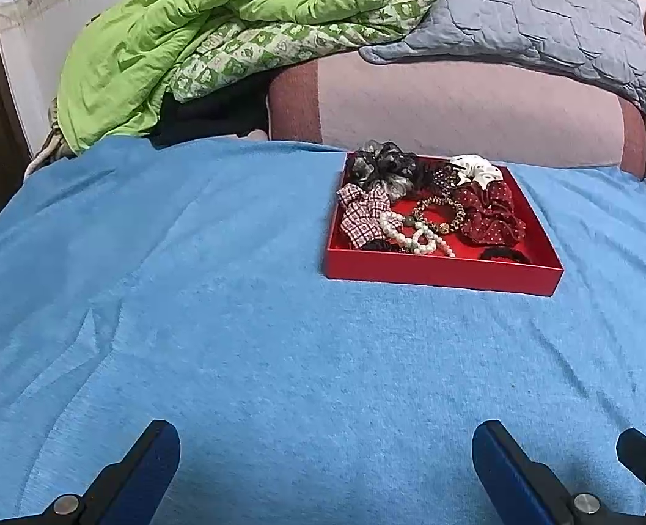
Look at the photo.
Of the point at [450, 174] and the point at [275, 328], which lies nearer to the camera?
the point at [275, 328]

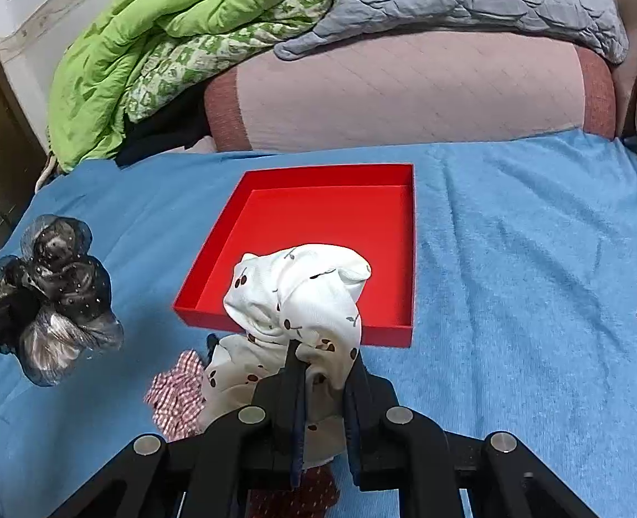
Of the point at [86, 240] and the point at [197, 79], which lies nearer to the camera?
the point at [86, 240]

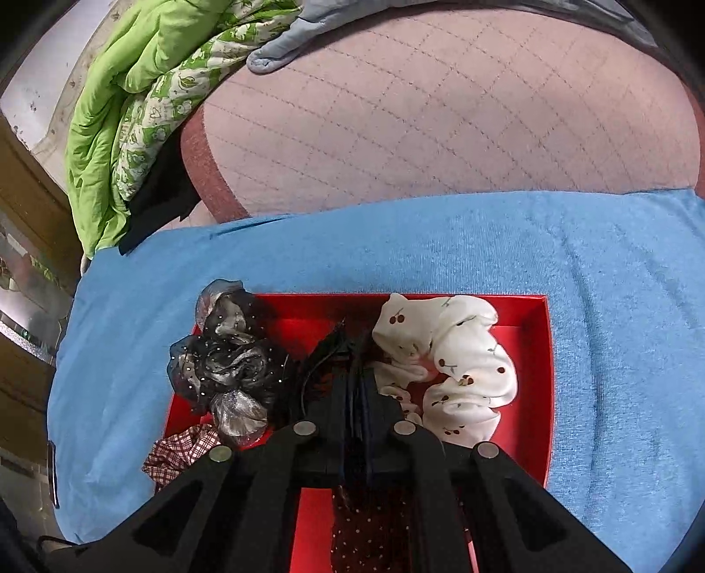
Of the point at [526, 129] and the point at [387, 363], which lies nearer to the camera?
the point at [387, 363]

